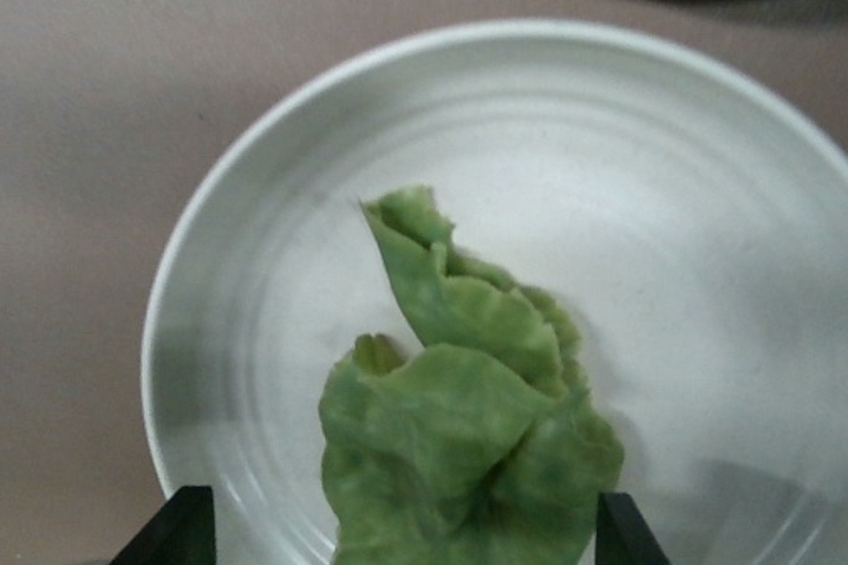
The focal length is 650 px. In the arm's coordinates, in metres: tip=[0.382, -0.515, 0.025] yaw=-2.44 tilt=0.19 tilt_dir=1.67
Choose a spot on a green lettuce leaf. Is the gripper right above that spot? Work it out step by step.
Green lettuce leaf: at (468, 455)
Going straight down, the gripper lands at: (413, 498)
Error right in the image ≈ 0.016 m
Error up in the image ≈ 0.021 m
Image right, in the arm's axes = (cos(yaw), sin(yaw)) = (cos(-2.44), sin(-2.44)) = (-0.764, -0.645)
Image up, in the arm's axes = (-sin(yaw), cos(yaw)) = (0.645, -0.764)
Move = error right × image right + error up × image up = 0.016 × (-0.764, -0.645) + 0.021 × (0.645, -0.764) = (0.001, -0.026) m
Goal = tip + move = (0.382, -0.515) + (0.001, -0.026) = (0.383, -0.541) m
Distance to move = √(0.001² + (-0.026)²) = 0.026 m
Lined up (within 0.02 m)? 0.026 ≥ 0.02, so no
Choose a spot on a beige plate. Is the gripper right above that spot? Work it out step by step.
Beige plate: at (713, 253)
Going straight down, the gripper lands at: (413, 498)
Error right in the image ≈ 0.076 m
Error up in the image ≈ 0.064 m
Image right, in the arm's axes = (cos(yaw), sin(yaw)) = (cos(-2.44), sin(-2.44)) = (-0.764, -0.645)
Image up, in the arm's axes = (-sin(yaw), cos(yaw)) = (0.645, -0.764)
Move = error right × image right + error up × image up = 0.076 × (-0.764, -0.645) + 0.064 × (0.645, -0.764) = (-0.017, -0.098) m
Goal = tip + move = (0.382, -0.515) + (-0.017, -0.098) = (0.365, -0.613) m
Distance to move = √((-0.017)² + (-0.098)²) = 0.099 m
Lined up (within 0.02 m)? 0.099 ≥ 0.02, so no
